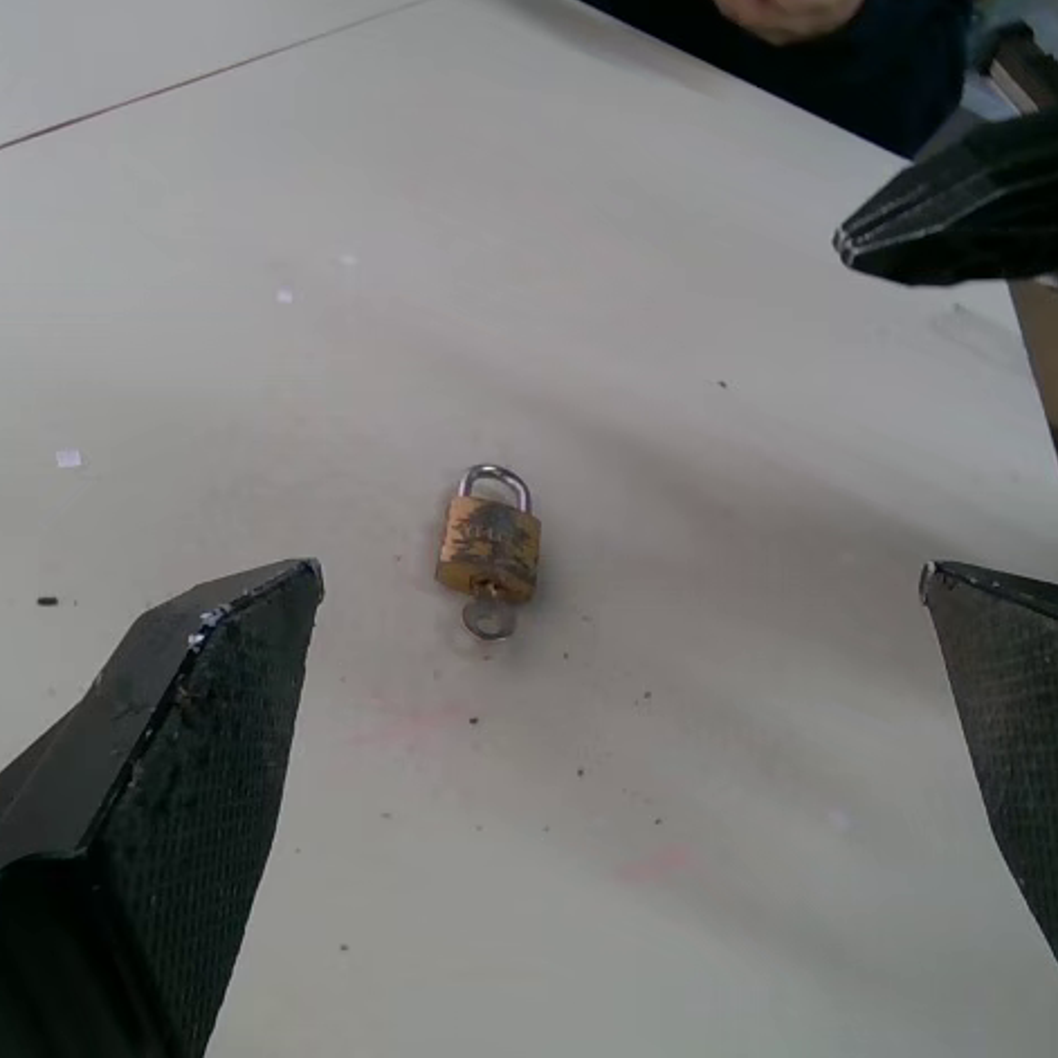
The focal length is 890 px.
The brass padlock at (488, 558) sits 20.7 cm from the camera.
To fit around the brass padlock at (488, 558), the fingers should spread 2.3 cm.
